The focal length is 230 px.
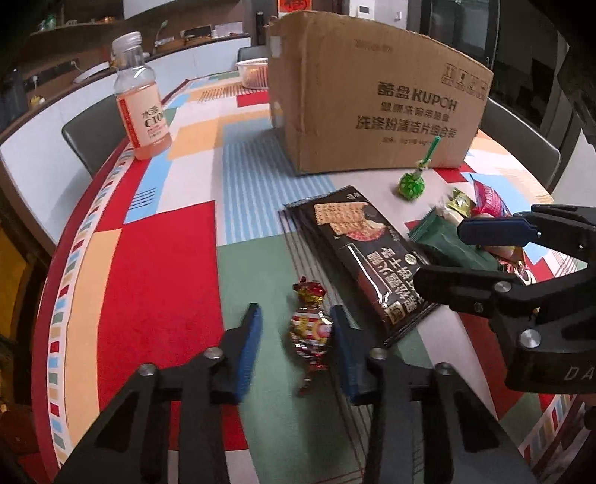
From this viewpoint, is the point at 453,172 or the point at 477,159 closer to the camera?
the point at 453,172

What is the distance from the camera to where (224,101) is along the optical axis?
403 millimetres

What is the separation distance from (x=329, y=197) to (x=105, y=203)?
254 mm

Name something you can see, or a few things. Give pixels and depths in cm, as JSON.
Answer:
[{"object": "colourful patchwork tablecloth", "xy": [156, 261], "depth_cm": 15.2}, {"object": "red-and-gold foil-wrapped candy", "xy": [311, 329], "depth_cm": 11.0}]

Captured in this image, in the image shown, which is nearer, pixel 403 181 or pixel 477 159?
pixel 403 181

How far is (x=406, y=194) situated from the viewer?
0.189m

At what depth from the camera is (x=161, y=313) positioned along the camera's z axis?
5.00 inches

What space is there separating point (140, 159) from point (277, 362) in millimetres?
327

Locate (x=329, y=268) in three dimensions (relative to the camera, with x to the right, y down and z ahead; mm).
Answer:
(23, 10, 150)

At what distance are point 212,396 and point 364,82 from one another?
21.4 cm

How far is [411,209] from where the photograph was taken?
0.612ft

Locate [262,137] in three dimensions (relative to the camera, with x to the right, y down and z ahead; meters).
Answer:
(-0.043, -0.151, 0.270)

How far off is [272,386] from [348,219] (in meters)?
0.116

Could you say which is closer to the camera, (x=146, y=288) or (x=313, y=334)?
(x=313, y=334)

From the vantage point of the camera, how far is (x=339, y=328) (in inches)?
3.97

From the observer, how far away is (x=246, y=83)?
0.467 m

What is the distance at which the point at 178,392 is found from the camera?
0.063 metres

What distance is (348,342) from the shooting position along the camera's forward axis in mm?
89
